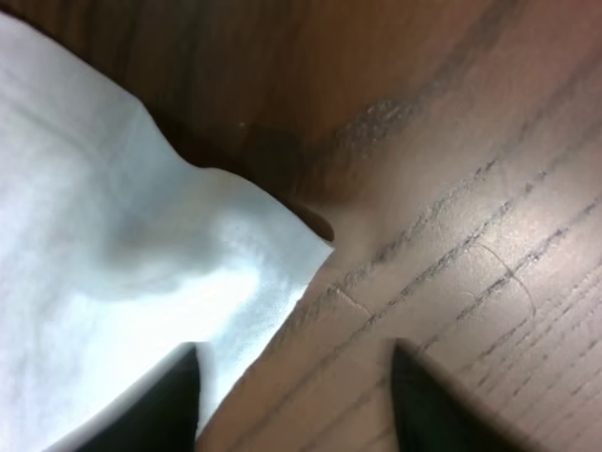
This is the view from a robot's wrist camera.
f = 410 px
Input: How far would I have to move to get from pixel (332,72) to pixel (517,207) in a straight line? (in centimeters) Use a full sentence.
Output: In the real scene, pixel (332,72) and pixel (517,207) are separated by 5.8 cm, point to point.
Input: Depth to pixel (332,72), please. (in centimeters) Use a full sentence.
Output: Seen from the camera, pixel (332,72) lies at a depth of 9.6 cm.
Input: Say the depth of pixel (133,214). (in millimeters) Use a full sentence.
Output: Along the camera's viewing axis, pixel (133,214) is 113 mm out.
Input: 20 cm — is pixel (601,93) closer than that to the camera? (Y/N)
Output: Y
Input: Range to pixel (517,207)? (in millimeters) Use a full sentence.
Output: The camera is separated from pixel (517,207) by 104 mm.
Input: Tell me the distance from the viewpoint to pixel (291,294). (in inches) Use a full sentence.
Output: Pixel (291,294) appears at a camera distance of 4.7 in.
